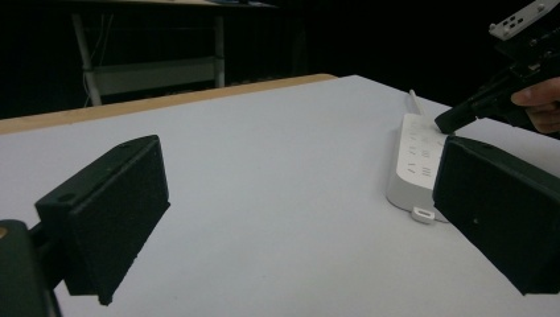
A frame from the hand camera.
**Question:** Can you tell how far point (73, 105) is from the camera?
A) 1.45m
B) 0.57m
C) 0.91m
**Answer:** A

**Question:** Now determine: point (464, 243) or the power strip seen at (415, 155), which is farther from the camera?
A) point (464, 243)
B) the power strip seen at (415, 155)
**Answer:** B

**Question:** Which is at a greater distance from the camera, point (132, 134) or point (432, 283)?
A) point (432, 283)
B) point (132, 134)
**Answer:** B

**Question:** Compared with point (526, 74), is point (375, 276) farther from the camera?
A) Yes
B) No
**Answer:** B

**Question:** What's the distance from my viewpoint to point (85, 75)?
A) 1.40m
B) 0.46m
C) 0.80m
D) 2.45m
**Answer:** A

